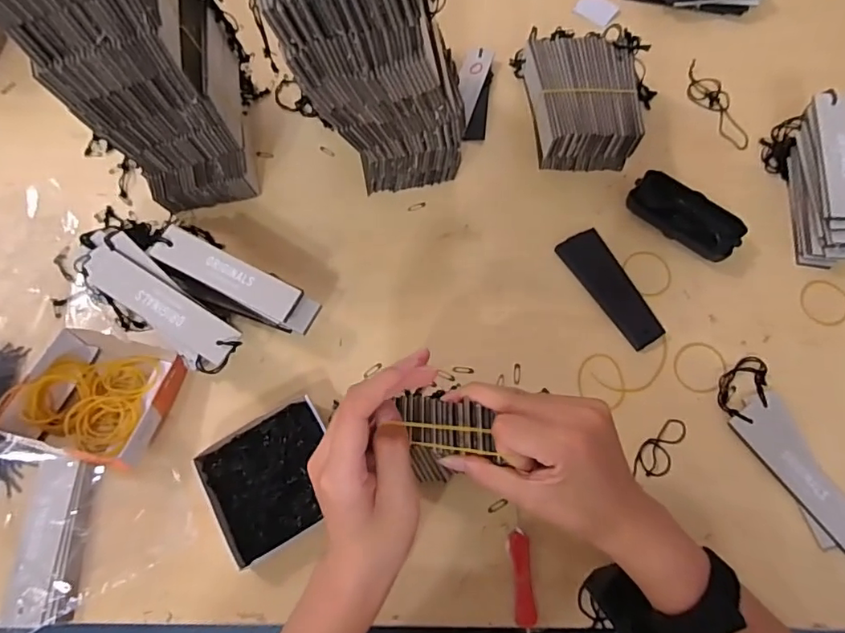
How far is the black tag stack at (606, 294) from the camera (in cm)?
50.3
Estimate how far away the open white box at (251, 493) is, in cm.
42.9
